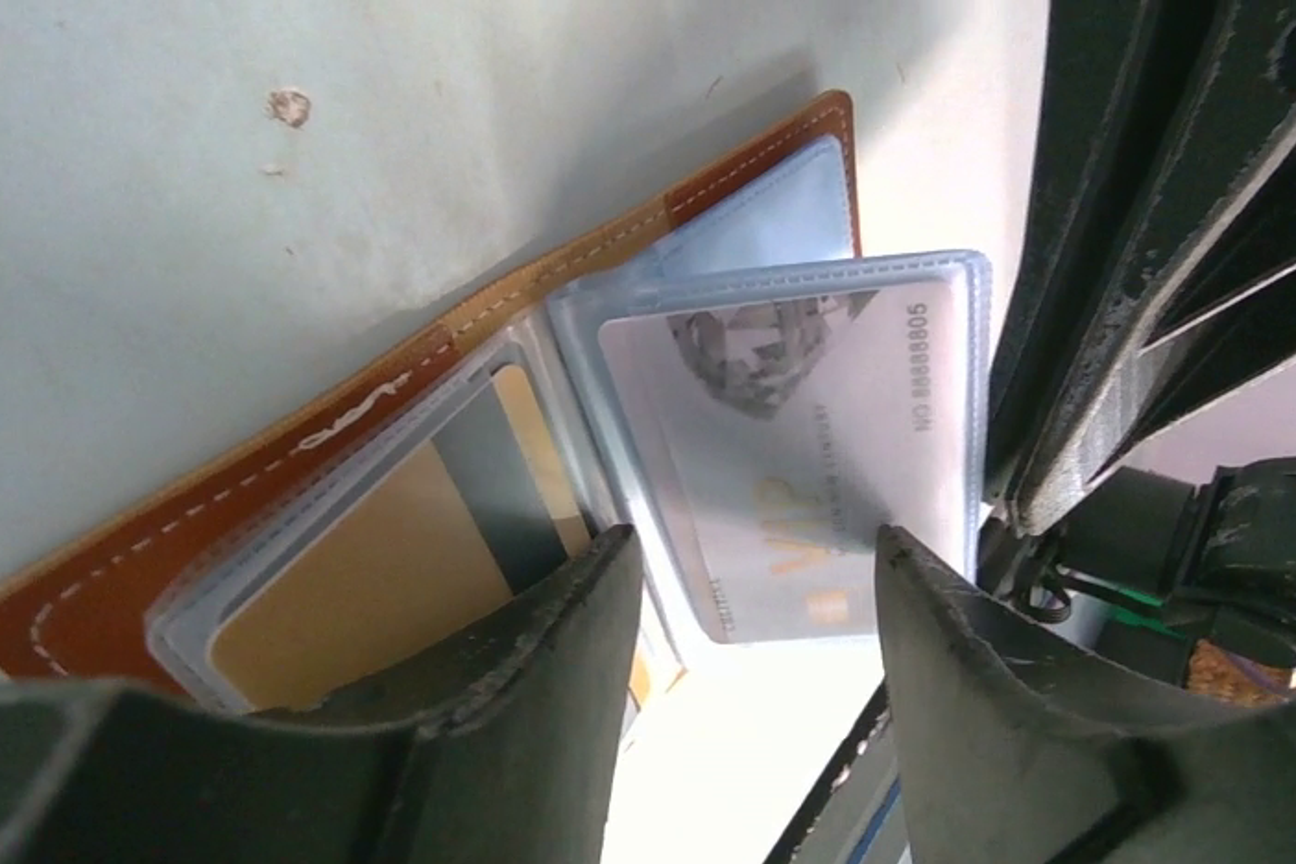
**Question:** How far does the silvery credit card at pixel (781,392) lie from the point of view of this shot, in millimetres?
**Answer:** Approx. 126 mm

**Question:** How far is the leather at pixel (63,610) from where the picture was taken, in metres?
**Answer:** Approx. 0.082 m

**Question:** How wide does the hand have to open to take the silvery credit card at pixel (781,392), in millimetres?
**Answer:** Approx. 64 mm

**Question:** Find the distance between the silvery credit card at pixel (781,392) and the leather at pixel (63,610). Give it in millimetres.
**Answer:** Approx. 92 mm

